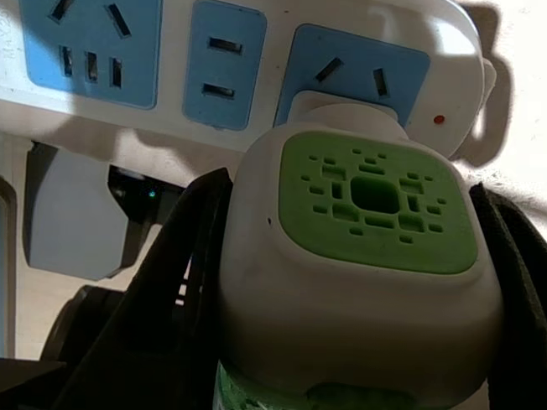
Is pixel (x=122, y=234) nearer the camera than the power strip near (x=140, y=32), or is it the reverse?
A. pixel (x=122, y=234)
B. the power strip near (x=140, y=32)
B
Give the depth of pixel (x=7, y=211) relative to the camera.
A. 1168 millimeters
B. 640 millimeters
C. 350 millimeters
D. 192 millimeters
A
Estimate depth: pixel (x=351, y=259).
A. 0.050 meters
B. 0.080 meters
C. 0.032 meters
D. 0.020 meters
B
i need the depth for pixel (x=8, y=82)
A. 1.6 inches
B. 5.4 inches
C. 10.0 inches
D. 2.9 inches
B
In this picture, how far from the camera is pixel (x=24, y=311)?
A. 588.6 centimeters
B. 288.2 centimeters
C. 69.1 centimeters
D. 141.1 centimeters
D
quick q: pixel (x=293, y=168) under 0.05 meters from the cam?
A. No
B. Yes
A
